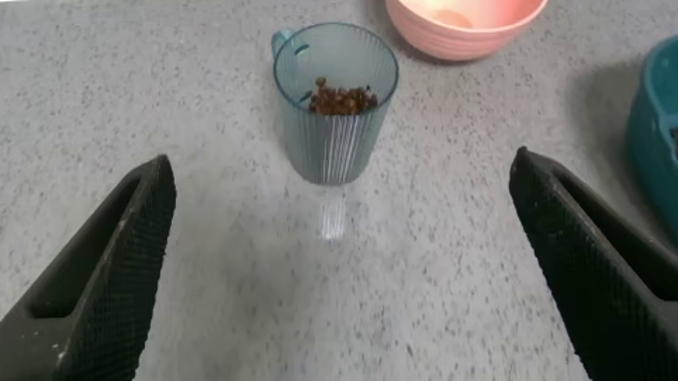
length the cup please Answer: 12.7 centimetres
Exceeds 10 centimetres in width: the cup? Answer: no
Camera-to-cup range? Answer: 29.5 centimetres
